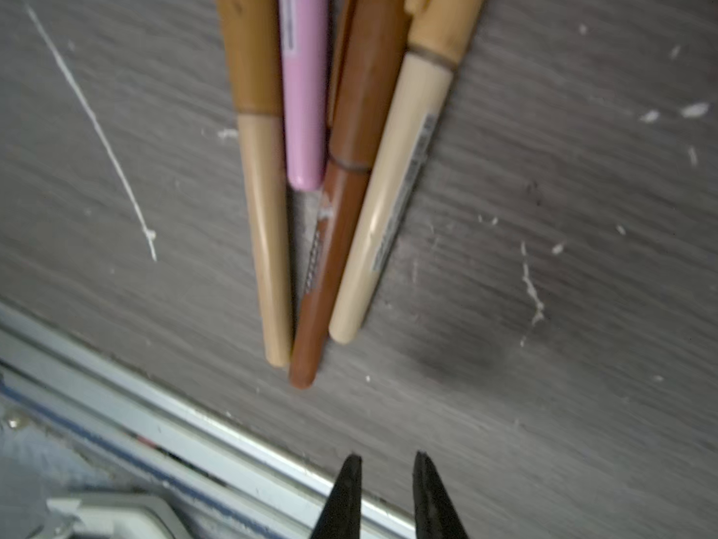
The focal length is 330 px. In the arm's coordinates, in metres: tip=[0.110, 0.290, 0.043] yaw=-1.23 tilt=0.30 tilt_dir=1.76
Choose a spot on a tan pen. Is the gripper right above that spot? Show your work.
Tan pen: at (246, 7)
Spot straight below the gripper: (413, 392)
Gap right in the picture ≈ -0.039 m
Gap up in the picture ≈ 0.108 m
Picture right, in the arm's axes = (cos(yaw), sin(yaw)) = (cos(-1.23), sin(-1.23)) = (0.334, -0.942)
Picture up, in the arm's axes = (-sin(yaw), cos(yaw)) = (0.942, 0.334)
Move = gap right × picture right + gap up × picture up = -0.039 × (0.334, -0.942) + 0.108 × (0.942, 0.334) = (0.089, 0.073) m
Goal = tip + move = (0.110, 0.290) + (0.089, 0.073) = (0.199, 0.363) m
Length of the move = √(0.089² + 0.073²) = 0.115 m
Lined up (within 0.02 m)? 0.115 ≥ 0.02, so no
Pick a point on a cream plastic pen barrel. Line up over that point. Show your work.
Cream plastic pen barrel: at (445, 9)
Spot straight below the gripper: (413, 392)
Gap right in the picture ≈ 0.006 m
Gap up in the picture ≈ 0.105 m
Picture right, in the arm's axes = (cos(yaw), sin(yaw)) = (cos(-1.23), sin(-1.23)) = (0.334, -0.942)
Picture up, in the arm's axes = (-sin(yaw), cos(yaw)) = (0.942, 0.334)
Move = gap right × picture right + gap up × picture up = 0.006 × (0.334, -0.942) + 0.105 × (0.942, 0.334) = (0.101, 0.029) m
Goal = tip + move = (0.110, 0.290) + (0.101, 0.029) = (0.211, 0.319) m
Length of the move = √(0.101² + 0.029²) = 0.105 m
Lined up before moving (within 0.02 m)? 0.105 ≥ 0.02, so no
